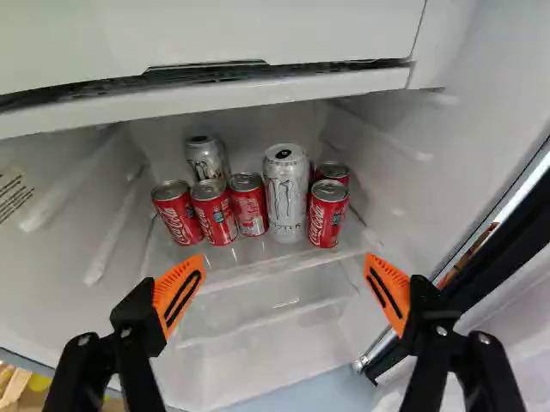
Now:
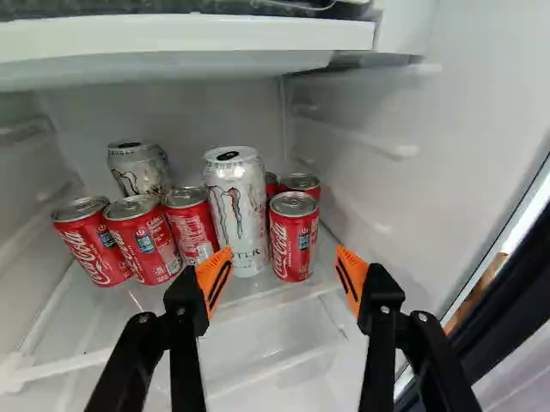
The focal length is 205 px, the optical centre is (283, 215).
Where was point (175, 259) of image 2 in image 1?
[235, 227]
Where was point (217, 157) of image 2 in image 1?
[276, 155]
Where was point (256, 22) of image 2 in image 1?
[327, 81]
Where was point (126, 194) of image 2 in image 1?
[199, 178]
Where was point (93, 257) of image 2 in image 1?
[180, 225]
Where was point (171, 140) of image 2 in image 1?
[218, 125]
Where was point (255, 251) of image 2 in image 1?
[297, 225]
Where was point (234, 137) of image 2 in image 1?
[271, 121]
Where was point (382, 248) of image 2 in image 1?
[395, 227]
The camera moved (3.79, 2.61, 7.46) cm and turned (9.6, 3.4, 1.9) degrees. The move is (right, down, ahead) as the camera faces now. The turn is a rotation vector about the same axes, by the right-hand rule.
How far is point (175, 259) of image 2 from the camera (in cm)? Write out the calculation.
In image 1: (235, 227)
Lens distortion: small
Without the rotation = (235, 227) rotated by (-9.6, -3.4, -1.9) degrees = (222, 265)
Disparity in x = 222 − 175 = 47 px
Pixels from centre = 222 − 283 = -61 px
Depth = (focal length × move right − pixels from centre × move ahead) ÷ disparity = (205 × 3.79 − (-61) × 7.46) ÷ 47 = (776.95 − (-455.06)) ÷ 47 = 1232.01 ÷ 47 = 26.2 cm
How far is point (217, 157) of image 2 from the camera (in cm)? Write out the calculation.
In image 1: (276, 155)
Lens distortion: small
Without the rotation = (276, 155) rotated by (-9.6, -3.4, -1.9) degrees = (263, 191)
Disparity in x = 263 − 217 = 46 px
Pixels from centre = 263 − 283 = -20 px
Depth = (focal length × move right − pixels from centre × move ahead) ÷ disparity = (205 × 3.79 − (-20) × 7.46) ÷ 46 = (776.95 − (-149.2)) ÷ 46 = 926.15 ÷ 46 = 20.1 cm
